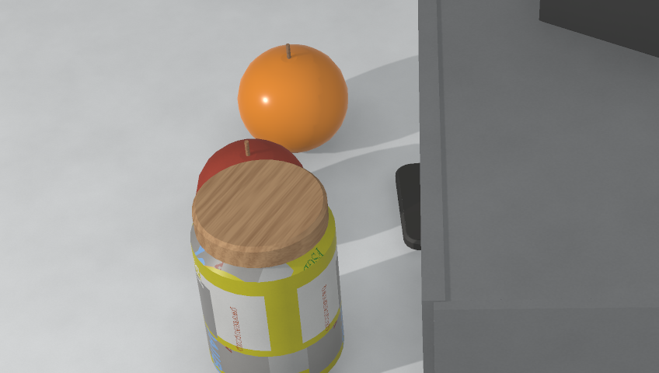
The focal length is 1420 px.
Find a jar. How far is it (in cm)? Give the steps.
Pixel: (267, 270)
Opposite edges: (196, 273), (337, 262)
Size in the image = sqrt((337 - 196)^2 + (273 - 262)^2) = 141 px
True size ≈ 7.3 cm
Distance = focal length * true size / size in the image = 1420 * 7.3 / 141 = 73.5 cm
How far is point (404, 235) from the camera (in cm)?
85.5
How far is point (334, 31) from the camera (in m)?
1.026
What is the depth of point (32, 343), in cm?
81.7
